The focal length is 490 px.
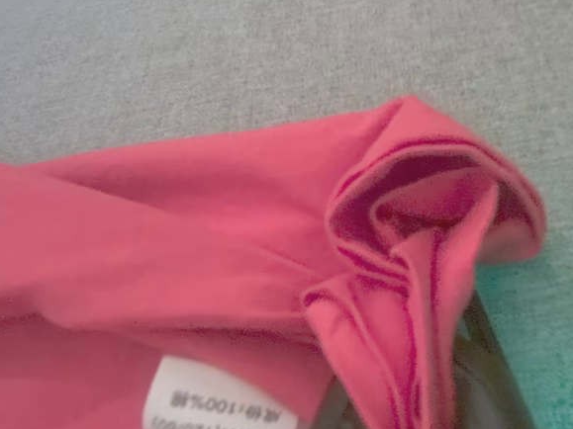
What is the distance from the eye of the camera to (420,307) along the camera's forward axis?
0.072 m

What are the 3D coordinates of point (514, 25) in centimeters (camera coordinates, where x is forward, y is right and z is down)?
(12.8, 6.2, -5.4)

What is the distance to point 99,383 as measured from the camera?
0.107 metres

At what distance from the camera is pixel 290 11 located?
0.557ft

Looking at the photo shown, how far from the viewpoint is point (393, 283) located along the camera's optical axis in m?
0.079

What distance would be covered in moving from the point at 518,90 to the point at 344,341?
3.18 inches

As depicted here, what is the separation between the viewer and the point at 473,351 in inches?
2.70

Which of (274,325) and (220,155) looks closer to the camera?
(274,325)

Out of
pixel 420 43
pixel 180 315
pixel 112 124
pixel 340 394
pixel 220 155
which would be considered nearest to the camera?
pixel 340 394

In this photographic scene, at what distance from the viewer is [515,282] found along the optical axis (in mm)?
89

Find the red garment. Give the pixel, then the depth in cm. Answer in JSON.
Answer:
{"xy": [81, 261], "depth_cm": 10.3}

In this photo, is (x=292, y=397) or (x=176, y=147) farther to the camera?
(x=176, y=147)

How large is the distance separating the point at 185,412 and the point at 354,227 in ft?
0.139

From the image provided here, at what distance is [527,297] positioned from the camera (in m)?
0.086

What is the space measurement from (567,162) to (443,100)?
0.036 metres

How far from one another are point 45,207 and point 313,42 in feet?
0.283

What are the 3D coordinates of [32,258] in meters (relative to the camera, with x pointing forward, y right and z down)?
(0.107, -0.047, 0.009)

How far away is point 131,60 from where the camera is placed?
7.32 inches
